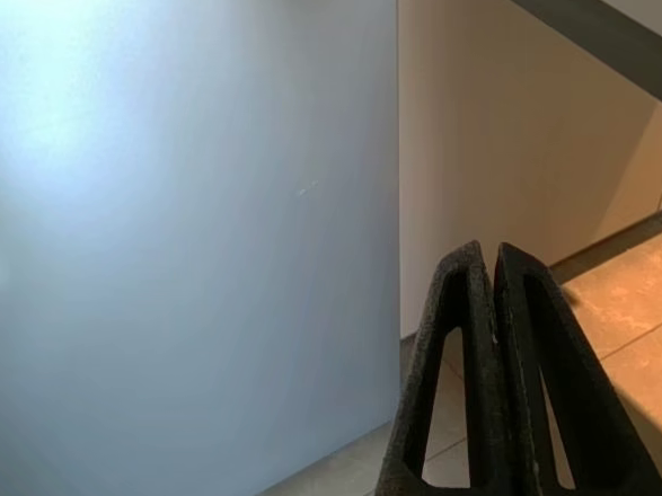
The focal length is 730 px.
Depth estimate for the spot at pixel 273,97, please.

26.8in

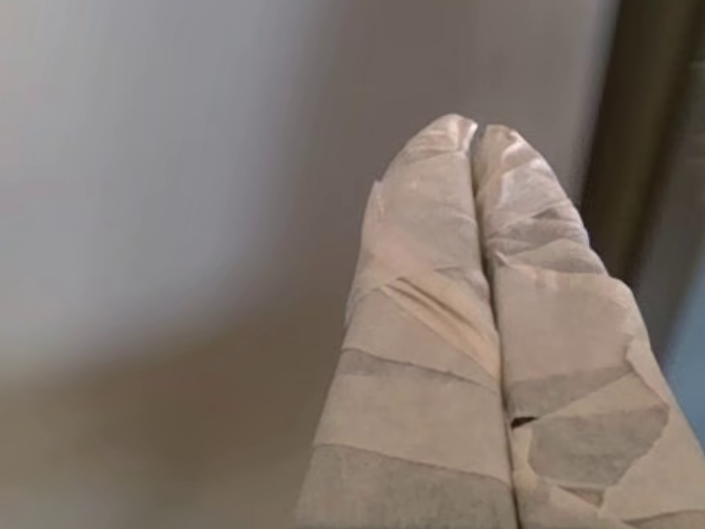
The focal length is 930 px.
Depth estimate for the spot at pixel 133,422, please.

21.4in

